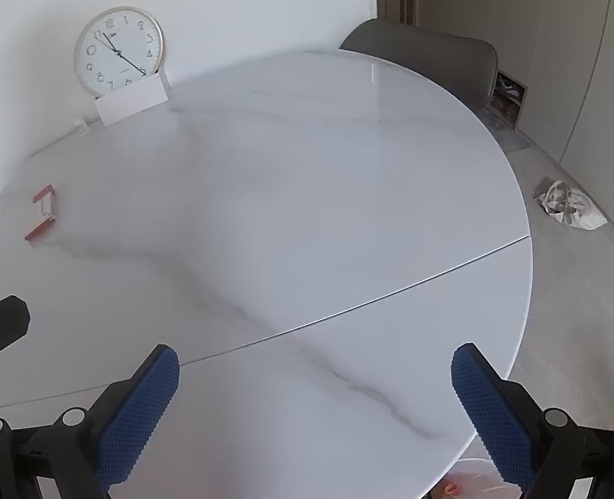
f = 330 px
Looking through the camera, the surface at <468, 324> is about 0.320 meters away.
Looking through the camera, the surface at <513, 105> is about 1.706 meters away.
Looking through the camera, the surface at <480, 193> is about 0.436 meters away.
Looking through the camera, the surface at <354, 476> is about 0.245 meters away.
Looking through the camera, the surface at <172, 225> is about 0.462 meters away.
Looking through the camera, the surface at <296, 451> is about 0.266 meters away.
